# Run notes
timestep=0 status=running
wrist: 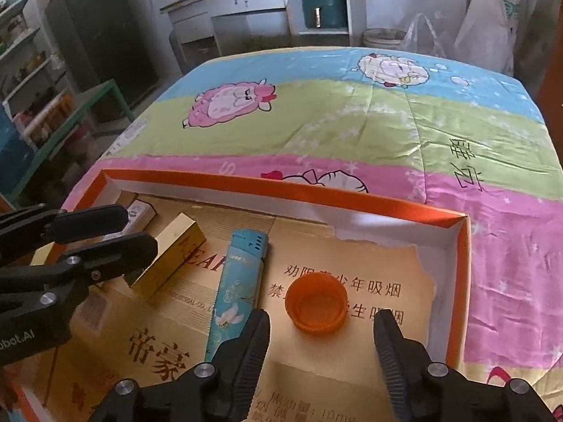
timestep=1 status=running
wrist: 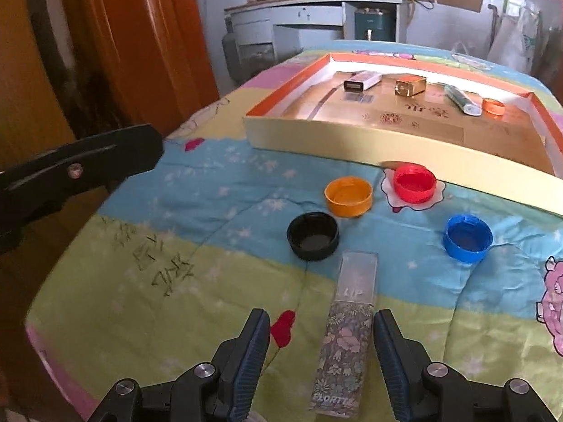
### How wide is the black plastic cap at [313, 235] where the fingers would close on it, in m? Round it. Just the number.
0.03

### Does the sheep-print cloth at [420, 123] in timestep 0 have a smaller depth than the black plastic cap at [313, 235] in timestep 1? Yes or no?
No.

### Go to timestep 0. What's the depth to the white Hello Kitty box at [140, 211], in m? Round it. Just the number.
0.19

